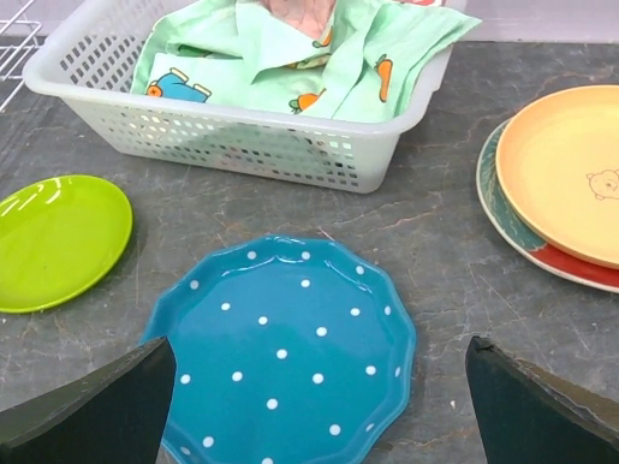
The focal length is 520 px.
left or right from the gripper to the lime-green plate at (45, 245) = left
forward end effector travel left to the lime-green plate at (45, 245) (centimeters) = 23.9
